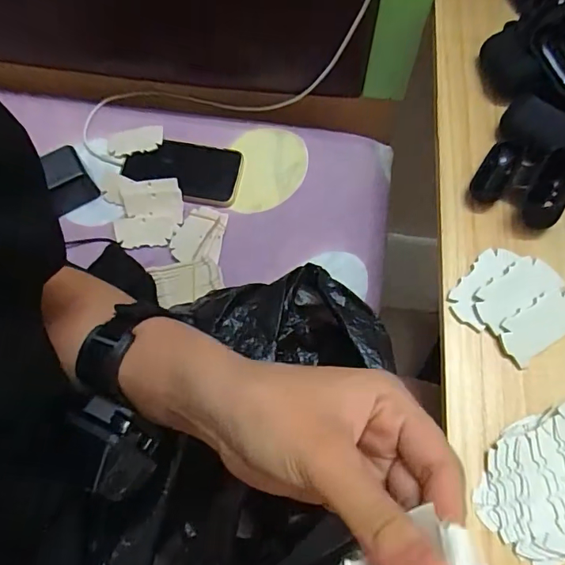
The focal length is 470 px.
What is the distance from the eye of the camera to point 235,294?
1.241 ft

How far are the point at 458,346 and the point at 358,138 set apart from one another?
0.350 m

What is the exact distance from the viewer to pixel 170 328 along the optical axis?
9.75 inches

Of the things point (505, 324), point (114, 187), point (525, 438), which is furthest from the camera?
point (114, 187)

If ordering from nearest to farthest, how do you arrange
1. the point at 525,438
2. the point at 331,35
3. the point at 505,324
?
1. the point at 525,438
2. the point at 505,324
3. the point at 331,35

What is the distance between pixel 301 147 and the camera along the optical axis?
56.4 cm

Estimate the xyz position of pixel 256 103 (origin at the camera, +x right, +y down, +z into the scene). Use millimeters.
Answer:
(-33, -232, 603)

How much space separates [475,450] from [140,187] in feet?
1.479

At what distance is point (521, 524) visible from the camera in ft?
0.928

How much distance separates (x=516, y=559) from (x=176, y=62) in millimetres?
566

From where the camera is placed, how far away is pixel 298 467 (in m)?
0.167

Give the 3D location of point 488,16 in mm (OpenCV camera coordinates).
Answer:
(200, -259, 453)

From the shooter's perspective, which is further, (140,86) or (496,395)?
(140,86)

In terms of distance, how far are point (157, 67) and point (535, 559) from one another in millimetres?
594

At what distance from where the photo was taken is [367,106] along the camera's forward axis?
58.1 centimetres

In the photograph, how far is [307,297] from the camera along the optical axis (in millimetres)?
395

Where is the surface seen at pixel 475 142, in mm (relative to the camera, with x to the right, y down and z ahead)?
(162, -118, 390)

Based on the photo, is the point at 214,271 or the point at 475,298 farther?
the point at 214,271

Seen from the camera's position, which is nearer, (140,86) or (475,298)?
(475,298)

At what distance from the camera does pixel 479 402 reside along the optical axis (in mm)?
324

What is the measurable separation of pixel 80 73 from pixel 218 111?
0.181 meters

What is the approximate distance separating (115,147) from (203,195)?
0.444ft

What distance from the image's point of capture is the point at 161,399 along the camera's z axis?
22.9cm
